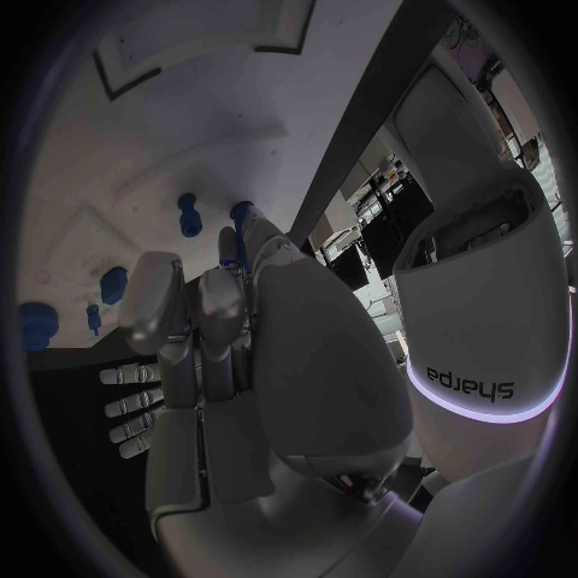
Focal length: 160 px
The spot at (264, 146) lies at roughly 3.4 inches from the camera.
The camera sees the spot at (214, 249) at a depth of 6.6 inches.
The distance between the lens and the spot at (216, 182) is 3.6 inches.
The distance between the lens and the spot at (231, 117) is 2.5 inches.
